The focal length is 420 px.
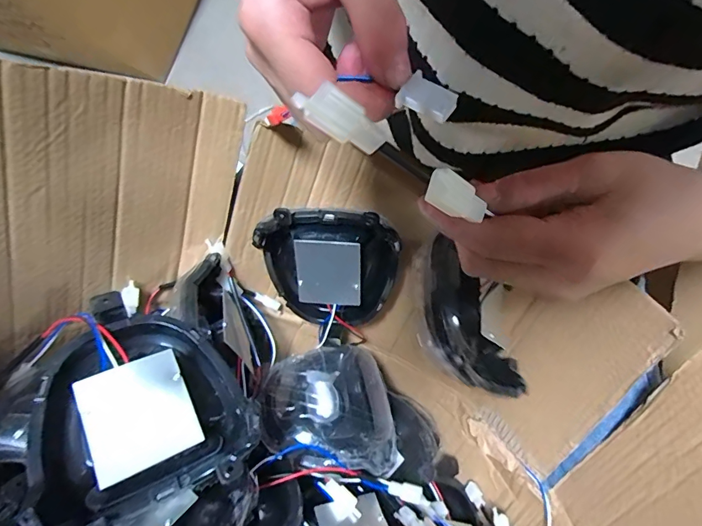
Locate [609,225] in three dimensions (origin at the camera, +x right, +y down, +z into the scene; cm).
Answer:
(9.8, -1.4, 16.1)

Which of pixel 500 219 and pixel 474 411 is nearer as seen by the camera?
pixel 500 219

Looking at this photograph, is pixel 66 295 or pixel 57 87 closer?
pixel 57 87

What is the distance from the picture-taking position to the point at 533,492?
416mm

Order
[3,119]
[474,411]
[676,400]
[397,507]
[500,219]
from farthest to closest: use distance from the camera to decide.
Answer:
1. [474,411]
2. [397,507]
3. [676,400]
4. [3,119]
5. [500,219]

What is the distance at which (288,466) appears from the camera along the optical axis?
361mm

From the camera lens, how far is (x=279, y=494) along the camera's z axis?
346mm

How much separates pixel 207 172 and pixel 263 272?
0.403 feet

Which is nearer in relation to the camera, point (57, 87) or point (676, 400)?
point (57, 87)

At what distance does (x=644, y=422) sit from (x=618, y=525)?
0.279ft

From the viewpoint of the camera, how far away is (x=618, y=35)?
16.8cm

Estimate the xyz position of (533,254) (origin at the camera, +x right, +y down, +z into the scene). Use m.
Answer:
(0.074, -0.003, 0.173)

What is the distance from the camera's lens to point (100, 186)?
33.7 cm

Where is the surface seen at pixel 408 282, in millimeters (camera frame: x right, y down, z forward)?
(63, 21, 465)

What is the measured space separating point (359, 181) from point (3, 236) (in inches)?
11.23

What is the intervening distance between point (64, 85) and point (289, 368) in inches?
11.91

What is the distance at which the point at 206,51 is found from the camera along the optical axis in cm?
95.6

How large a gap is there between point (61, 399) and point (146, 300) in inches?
5.38

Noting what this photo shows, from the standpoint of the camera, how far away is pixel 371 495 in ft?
1.29

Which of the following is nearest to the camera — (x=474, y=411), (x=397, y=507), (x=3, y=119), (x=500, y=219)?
(x=500, y=219)

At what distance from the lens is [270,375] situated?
1.402 ft

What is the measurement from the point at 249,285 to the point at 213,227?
81 millimetres

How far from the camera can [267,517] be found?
0.33 meters
